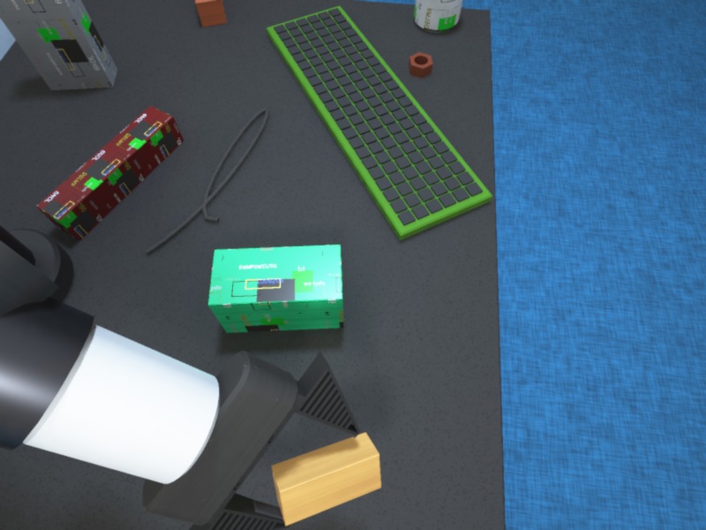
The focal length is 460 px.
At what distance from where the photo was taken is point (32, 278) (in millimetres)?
190

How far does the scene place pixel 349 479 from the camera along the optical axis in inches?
11.70

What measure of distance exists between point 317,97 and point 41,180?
0.38 metres

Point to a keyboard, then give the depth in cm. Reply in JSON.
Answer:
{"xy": [378, 124], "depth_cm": 61.8}

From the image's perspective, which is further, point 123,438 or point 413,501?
point 413,501

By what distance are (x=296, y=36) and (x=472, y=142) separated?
0.33m

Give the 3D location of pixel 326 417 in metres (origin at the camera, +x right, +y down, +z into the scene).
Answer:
(-0.016, 0.093, 0.280)

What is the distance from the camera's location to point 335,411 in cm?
28.3

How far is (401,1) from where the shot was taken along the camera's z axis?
6.142ft

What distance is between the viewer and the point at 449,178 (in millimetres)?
573

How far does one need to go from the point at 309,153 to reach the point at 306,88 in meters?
0.11

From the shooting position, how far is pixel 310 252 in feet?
1.50

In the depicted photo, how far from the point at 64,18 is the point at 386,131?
1.424 ft

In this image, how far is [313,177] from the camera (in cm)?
59.6

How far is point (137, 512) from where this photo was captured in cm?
41.2

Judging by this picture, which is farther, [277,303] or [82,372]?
[277,303]

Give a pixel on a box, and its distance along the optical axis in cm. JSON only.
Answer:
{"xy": [111, 173], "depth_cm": 54.4}

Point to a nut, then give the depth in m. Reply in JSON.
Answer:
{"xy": [420, 64], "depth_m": 0.676}

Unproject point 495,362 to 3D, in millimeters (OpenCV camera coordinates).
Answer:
(148, 101, 477)

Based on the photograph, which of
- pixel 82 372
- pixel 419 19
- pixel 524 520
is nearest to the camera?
pixel 82 372
